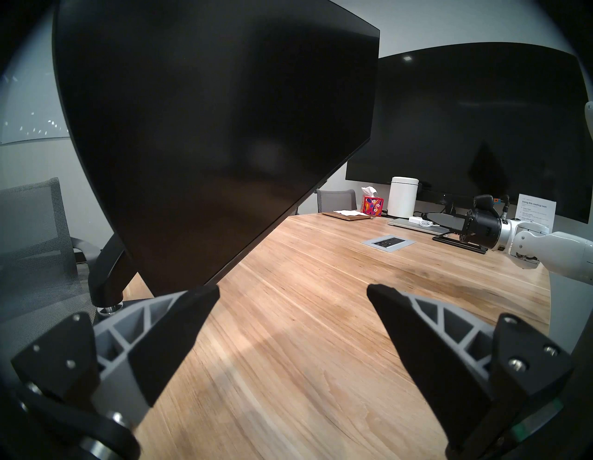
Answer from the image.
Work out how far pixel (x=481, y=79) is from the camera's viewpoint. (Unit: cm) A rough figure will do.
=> 103 cm.
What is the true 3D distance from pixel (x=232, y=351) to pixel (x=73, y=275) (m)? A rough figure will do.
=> 0.96 m.
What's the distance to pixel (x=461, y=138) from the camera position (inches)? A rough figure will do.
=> 47 in.
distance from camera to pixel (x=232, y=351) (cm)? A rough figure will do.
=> 30 cm.
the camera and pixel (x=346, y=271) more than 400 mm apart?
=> Yes.
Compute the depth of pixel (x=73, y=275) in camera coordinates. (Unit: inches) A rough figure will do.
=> 30 in.
